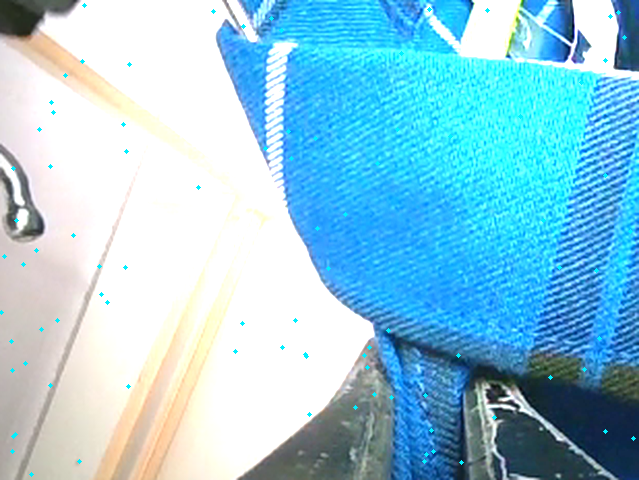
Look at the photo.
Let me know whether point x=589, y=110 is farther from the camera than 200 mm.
No
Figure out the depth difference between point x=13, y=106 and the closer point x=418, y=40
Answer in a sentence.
Point x=13, y=106 is farther by 631 mm.
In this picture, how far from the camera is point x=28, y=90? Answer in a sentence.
Point x=28, y=90 sits about 806 mm away.
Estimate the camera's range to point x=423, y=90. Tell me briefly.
113 mm, roughly.
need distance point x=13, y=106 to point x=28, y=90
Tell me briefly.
Somewhere around 23 mm.
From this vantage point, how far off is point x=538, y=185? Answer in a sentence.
I'd estimate 110 mm.
